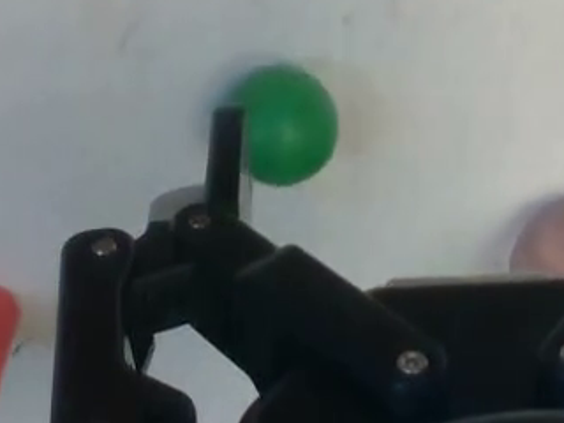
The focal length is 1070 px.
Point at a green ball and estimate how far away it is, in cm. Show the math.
Pixel: (289, 108)
Endpoints: (271, 67), (304, 178)
Apparent size = √((304 - 271)² + (178 - 67)²) = 116 px
Actual size ≈ 4.2 cm
Depth = focal length · actual size / apparent size = 1070 · 4.2 / 116 = 38.7 cm
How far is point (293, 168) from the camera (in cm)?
38.8
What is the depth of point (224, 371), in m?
0.513
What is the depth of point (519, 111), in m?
0.416
